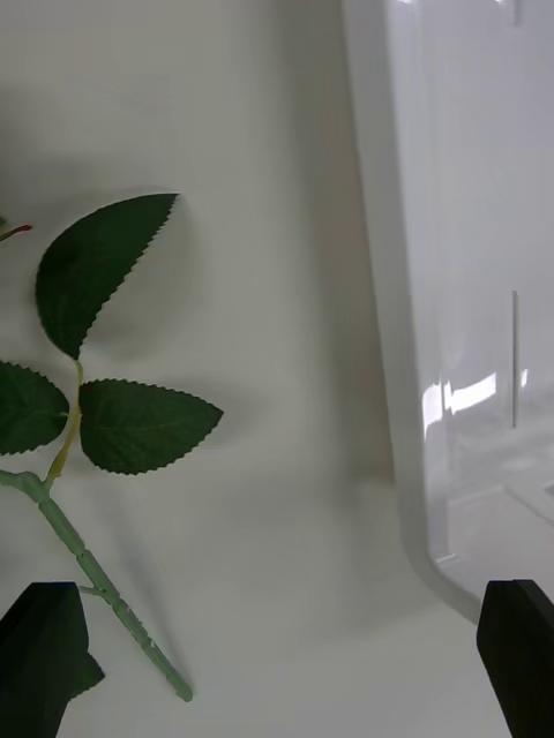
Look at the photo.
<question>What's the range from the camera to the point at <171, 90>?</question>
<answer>Roughly 15.6 cm</answer>
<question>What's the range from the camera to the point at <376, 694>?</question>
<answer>Roughly 29.0 cm</answer>
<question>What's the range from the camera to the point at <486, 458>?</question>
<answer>Roughly 23.6 cm</answer>
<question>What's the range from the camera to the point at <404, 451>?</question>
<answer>Roughly 20.0 cm</answer>
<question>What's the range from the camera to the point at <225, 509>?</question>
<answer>Roughly 21.5 cm</answer>
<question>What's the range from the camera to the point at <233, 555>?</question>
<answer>Roughly 22.5 cm</answer>
